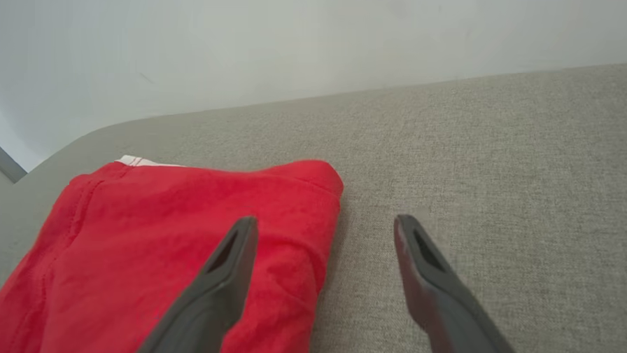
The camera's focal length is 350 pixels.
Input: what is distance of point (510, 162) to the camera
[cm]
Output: 15.2
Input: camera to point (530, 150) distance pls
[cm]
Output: 15.3
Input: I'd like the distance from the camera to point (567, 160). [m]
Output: 0.141
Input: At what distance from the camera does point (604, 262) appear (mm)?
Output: 103
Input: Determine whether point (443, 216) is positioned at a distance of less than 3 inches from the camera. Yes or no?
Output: No.
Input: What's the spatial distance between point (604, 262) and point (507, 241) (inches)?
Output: 1.2
